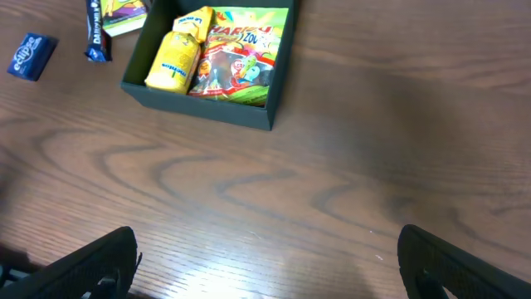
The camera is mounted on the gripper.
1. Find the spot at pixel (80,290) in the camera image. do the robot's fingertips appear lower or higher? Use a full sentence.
The robot's fingertips are higher in the camera image.
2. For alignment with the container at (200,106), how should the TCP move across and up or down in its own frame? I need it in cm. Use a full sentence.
Aligning the claw with the container at (200,106) in the end effector's frame takes 8.6 cm left and 2.9 cm down.
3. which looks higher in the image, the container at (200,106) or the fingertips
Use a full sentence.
The container at (200,106) is higher in the image.
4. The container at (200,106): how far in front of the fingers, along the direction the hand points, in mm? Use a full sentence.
Depth-wise, along the approach, the container at (200,106) lies in front of the fingers by 281 mm.
